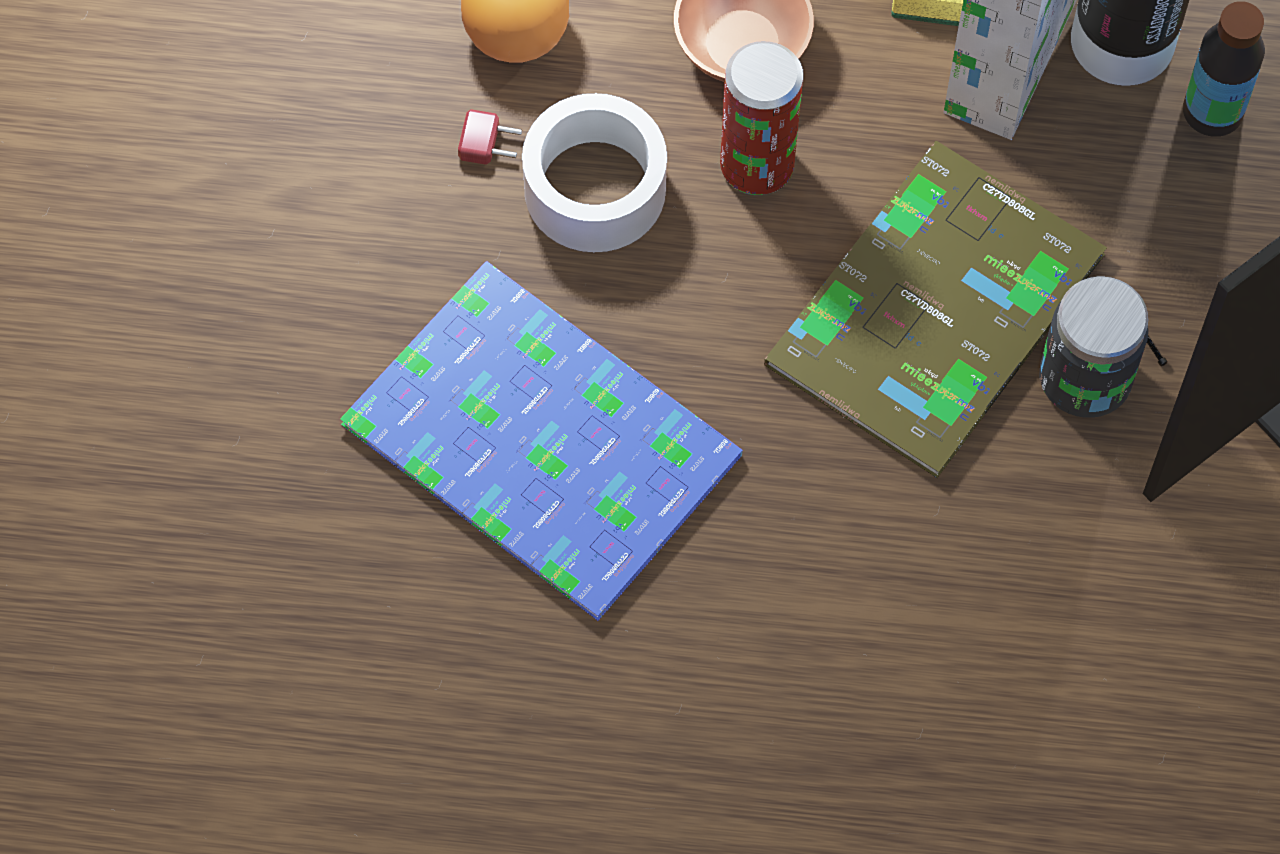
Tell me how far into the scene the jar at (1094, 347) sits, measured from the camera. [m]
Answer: The camera's distance to the jar at (1094, 347) comes out to 2.31 m.
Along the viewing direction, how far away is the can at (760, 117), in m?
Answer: In camera coordinates, the can at (760, 117) has a depth of 2.36 m.
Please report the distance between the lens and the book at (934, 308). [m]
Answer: The camera is separated from the book at (934, 308) by 2.42 m.
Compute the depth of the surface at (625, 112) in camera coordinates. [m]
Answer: In this image, the depth of the surface at (625, 112) is roughly 2.44 m.
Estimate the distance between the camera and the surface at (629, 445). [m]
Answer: The surface at (629, 445) sits 2.38 m from the camera.
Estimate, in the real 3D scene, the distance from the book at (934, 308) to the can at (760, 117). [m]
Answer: The book at (934, 308) and the can at (760, 117) are 0.19 m apart.
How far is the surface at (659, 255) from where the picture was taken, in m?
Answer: In camera coordinates, the surface at (659, 255) has a depth of 2.45 m.
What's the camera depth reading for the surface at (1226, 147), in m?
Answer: The photo places the surface at (1226, 147) at a depth of 2.49 m.
